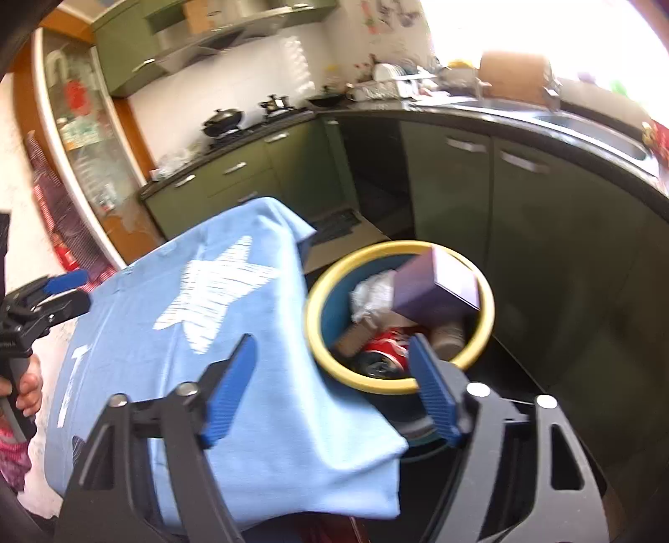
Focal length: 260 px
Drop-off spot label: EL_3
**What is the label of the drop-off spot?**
EL_3

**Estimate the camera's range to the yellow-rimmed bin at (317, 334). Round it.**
About 30 cm

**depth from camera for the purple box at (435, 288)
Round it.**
About 25 cm

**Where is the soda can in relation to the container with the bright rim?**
The soda can is inside the container.

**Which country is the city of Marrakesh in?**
Marrakesh is in Morocco.

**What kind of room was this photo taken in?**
A kitchen

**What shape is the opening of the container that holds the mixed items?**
The opening is round.

